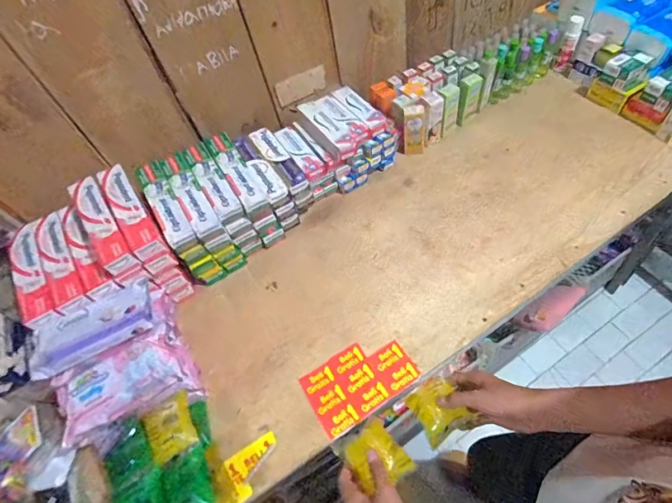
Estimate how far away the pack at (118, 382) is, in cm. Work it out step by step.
Edge pixels: (60, 413), (188, 352)
Real size: about 21.5 cm
Size in pixels = sqrt((188 - 60)^2 + (413 - 352)^2) = 142 px
Focal length: about 400 px
Depth = focal length * real size / size in pixels = 400 * 21.5 / 142 = 60.6 cm
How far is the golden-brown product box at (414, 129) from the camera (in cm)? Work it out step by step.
Edge pixels: (414, 104), (414, 154)
Real size: about 11.5 cm
Size in pixels = 154 - 104 = 50 px
Depth = focal length * real size / size in pixels = 400 * 11.5 / 50 = 92.0 cm
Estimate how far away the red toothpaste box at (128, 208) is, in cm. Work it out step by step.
Edge pixels: (106, 169), (155, 257)
Real size: about 17.6 cm
Size in pixels = sqrt((155 - 106)^2 + (257 - 169)^2) = 101 px
Depth = focal length * real size / size in pixels = 400 * 17.6 / 101 = 69.7 cm
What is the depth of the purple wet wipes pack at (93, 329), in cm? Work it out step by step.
Edge pixels: (28, 359), (158, 295)
Real size: about 22.8 cm
Size in pixels = sqrt((158 - 28)^2 + (359 - 295)^2) = 145 px
Depth = focal length * real size / size in pixels = 400 * 22.8 / 145 = 62.9 cm
